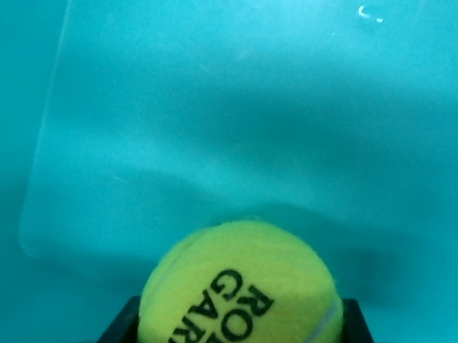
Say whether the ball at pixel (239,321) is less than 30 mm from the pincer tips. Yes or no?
no
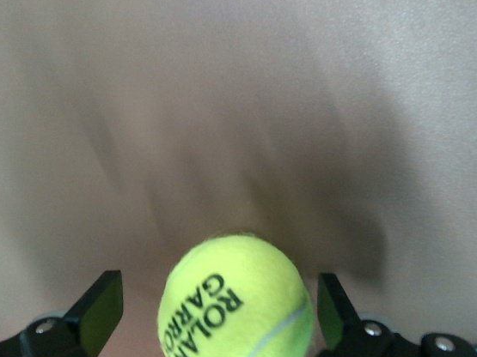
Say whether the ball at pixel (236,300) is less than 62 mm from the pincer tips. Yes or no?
yes
